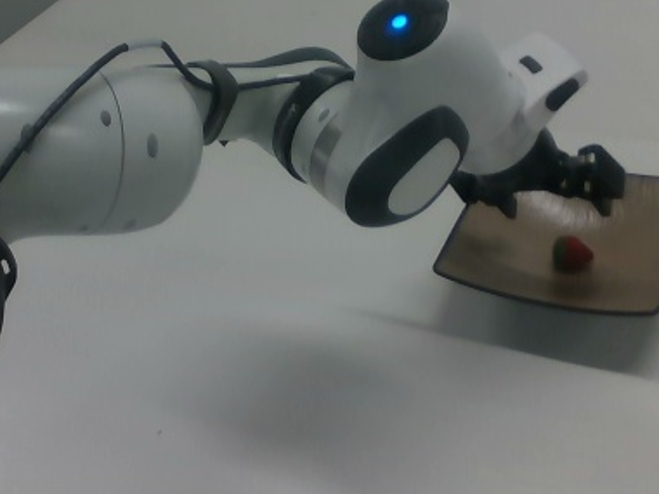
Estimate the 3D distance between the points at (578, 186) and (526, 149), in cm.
11.3
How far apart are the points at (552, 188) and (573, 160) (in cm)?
3.3
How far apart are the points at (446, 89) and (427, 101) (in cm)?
1.7
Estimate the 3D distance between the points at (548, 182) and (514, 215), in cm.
10.5
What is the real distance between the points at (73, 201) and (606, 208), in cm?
56.5
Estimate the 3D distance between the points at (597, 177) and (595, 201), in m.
0.053
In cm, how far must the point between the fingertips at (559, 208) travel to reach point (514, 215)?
4.4
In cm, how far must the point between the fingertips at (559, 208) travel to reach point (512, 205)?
4.4
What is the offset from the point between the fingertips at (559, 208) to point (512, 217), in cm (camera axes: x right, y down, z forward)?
-4.0, 1.0, 1.8
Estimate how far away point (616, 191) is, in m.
0.925
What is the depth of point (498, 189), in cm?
91.6
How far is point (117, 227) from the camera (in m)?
0.657
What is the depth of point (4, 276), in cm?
59.3
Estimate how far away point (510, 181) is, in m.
0.896
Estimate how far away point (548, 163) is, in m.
0.901
